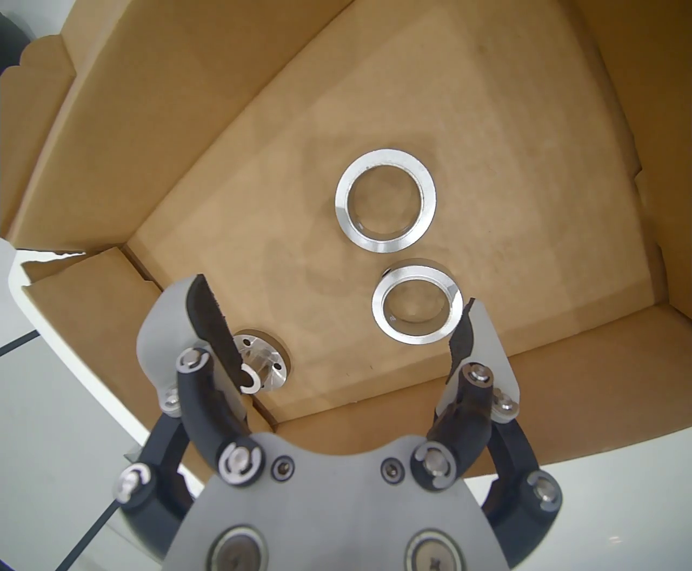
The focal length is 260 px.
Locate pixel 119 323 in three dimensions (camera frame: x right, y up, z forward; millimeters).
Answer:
(-158, -25, 180)

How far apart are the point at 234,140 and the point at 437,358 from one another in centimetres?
18.3

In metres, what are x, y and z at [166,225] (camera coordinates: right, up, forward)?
(-0.122, 0.046, 0.180)

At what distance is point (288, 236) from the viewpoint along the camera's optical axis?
0.16 metres

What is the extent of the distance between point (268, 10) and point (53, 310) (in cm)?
21.1

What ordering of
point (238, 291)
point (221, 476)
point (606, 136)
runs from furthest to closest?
1. point (238, 291)
2. point (606, 136)
3. point (221, 476)

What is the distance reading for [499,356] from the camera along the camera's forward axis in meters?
0.09

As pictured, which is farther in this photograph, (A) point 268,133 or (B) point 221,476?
(A) point 268,133

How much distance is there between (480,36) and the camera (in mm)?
101

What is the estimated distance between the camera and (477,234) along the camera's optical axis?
0.13 m

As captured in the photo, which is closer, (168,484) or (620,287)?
(168,484)

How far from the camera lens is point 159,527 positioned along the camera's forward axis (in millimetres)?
54

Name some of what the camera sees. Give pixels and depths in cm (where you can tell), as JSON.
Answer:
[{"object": "large metal ring", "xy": [384, 201]}, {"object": "flanged hub", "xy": [264, 360], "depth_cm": 20.0}, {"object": "smaller ring", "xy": [416, 301]}]

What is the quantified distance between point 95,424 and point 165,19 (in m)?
0.75

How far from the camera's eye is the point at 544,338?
14.6cm

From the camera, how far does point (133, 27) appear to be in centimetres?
8.1

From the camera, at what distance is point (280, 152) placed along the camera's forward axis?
0.463ft

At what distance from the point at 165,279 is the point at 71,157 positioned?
0.10 m
